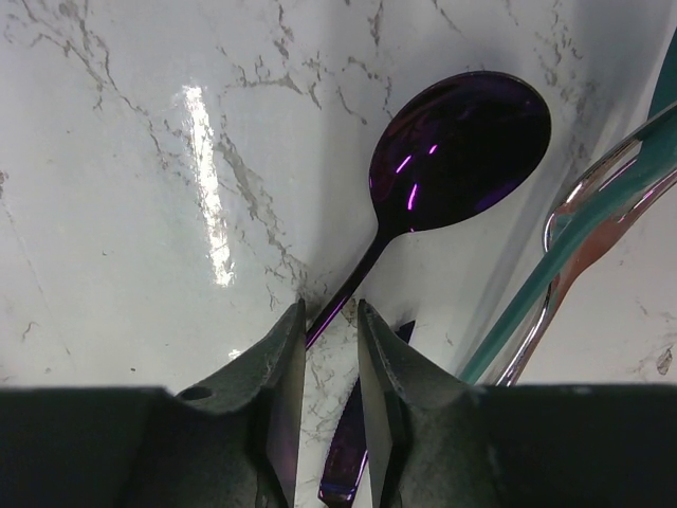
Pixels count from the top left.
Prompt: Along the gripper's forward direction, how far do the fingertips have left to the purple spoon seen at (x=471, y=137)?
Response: ~0.015 meters

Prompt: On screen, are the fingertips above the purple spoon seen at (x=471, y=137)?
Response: no

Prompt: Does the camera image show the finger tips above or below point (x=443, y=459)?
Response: above

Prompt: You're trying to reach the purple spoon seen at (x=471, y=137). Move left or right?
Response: right

